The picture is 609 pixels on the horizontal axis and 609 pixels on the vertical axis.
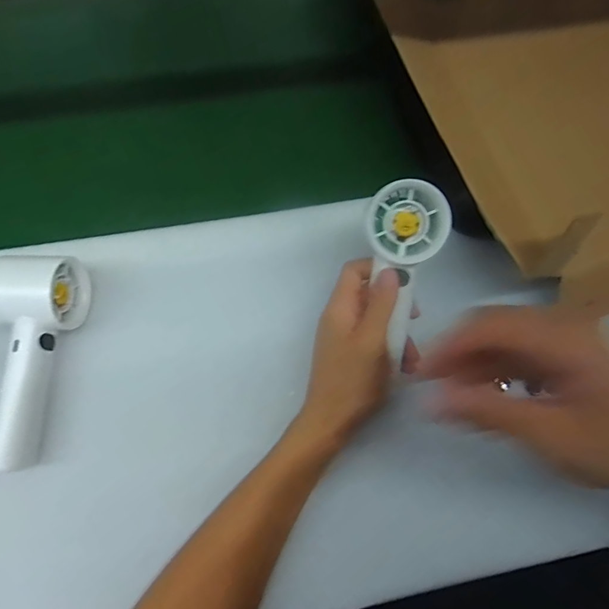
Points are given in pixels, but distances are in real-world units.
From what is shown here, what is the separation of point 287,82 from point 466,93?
40.1cm

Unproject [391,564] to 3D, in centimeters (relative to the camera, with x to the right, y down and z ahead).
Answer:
(6.5, 19.3, 30.7)

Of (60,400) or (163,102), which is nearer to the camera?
(60,400)

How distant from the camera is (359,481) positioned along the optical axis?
0.321m

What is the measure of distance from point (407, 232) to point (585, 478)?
0.177 meters

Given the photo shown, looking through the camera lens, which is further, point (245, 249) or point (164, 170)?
point (164, 170)

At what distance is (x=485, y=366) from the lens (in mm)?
182

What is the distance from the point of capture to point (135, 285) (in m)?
0.381

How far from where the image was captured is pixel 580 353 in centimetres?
16.6

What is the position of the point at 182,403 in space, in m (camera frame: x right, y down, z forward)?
(-0.112, 0.091, 0.386)

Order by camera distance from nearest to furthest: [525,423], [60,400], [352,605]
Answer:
[525,423], [352,605], [60,400]

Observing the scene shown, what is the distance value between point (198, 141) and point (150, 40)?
17.5cm

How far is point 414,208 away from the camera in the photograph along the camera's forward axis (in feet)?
0.942

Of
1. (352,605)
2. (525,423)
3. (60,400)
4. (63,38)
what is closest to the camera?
(525,423)

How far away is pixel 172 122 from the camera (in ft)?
2.613

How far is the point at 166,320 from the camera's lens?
38.9 cm

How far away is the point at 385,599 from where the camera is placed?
0.987 feet

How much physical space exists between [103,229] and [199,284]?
0.580 metres

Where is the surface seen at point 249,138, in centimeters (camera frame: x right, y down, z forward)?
(-10.0, -30.0, 76.2)

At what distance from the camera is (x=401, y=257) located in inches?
11.48

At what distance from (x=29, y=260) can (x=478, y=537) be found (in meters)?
0.394

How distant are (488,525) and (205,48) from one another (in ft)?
2.568
